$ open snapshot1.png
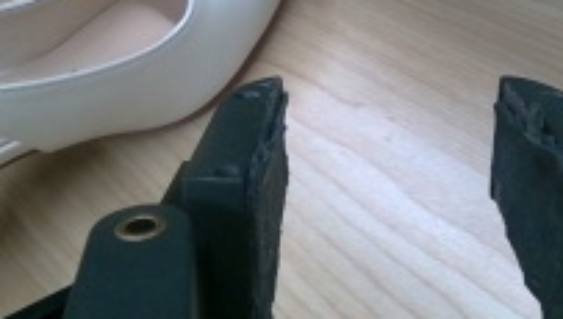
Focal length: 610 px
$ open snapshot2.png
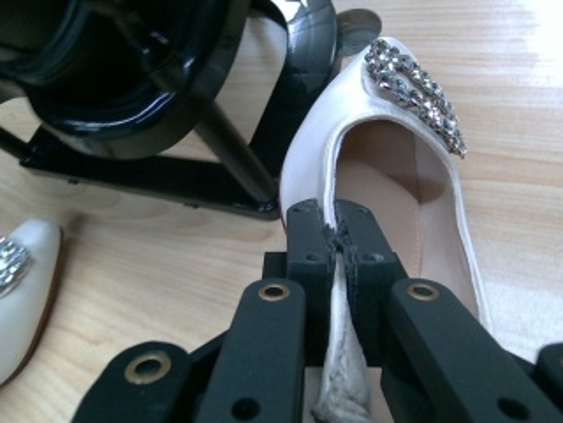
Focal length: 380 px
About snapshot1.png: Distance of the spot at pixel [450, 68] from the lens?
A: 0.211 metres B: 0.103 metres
A
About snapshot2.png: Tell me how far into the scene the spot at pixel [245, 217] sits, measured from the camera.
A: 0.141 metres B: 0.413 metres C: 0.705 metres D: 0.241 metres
D
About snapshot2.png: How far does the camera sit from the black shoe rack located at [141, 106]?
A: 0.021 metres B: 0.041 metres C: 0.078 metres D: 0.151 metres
D
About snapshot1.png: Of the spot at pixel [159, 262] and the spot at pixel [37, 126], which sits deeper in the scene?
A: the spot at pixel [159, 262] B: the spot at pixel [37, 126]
B
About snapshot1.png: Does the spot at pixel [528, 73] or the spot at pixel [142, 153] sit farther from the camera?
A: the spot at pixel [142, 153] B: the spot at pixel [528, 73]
A
